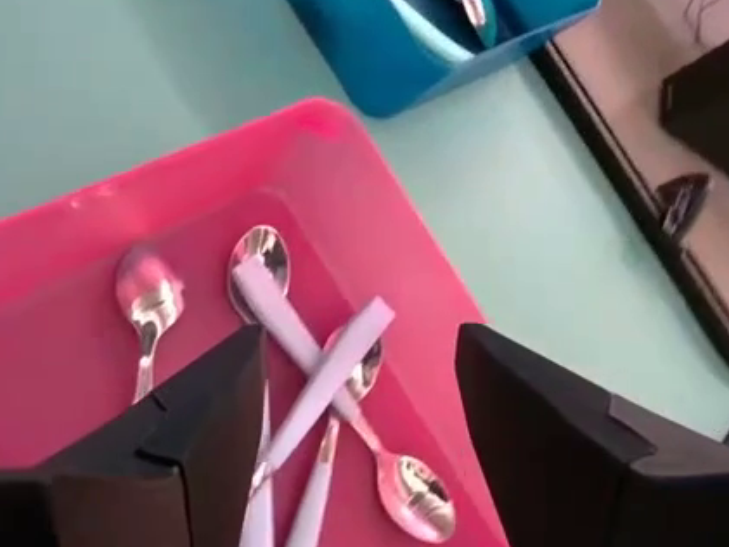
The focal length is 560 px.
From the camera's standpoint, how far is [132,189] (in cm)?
19.5

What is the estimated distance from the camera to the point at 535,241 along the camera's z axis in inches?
14.73

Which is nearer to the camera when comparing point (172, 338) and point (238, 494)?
point (238, 494)

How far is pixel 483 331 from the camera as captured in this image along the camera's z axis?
10.4 cm

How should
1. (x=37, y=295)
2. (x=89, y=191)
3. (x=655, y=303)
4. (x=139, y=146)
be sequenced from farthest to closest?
(x=655, y=303), (x=139, y=146), (x=37, y=295), (x=89, y=191)

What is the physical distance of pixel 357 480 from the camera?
0.26m

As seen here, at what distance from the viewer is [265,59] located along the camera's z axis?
0.31m

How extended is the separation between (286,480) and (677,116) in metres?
2.42

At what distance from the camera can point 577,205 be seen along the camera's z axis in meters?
0.41

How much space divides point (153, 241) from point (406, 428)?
148mm

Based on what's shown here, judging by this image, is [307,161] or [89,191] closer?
[89,191]

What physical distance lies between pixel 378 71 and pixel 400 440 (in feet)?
0.62

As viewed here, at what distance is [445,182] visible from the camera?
350 mm

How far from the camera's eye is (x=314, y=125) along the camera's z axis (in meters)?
0.24

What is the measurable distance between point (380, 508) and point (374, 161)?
0.502ft

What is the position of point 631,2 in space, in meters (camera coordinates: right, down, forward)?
(1.131, -1.154, 2.470)

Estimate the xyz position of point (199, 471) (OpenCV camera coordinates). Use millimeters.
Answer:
(-18, 22, 62)

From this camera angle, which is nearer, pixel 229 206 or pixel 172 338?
pixel 172 338

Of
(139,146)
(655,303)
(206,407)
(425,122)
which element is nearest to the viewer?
(206,407)

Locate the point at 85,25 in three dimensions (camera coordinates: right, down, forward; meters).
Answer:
(-0.134, -0.119, 0.260)

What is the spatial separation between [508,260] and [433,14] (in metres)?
0.18

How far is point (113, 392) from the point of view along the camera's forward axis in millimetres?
216

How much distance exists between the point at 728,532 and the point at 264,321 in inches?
8.42
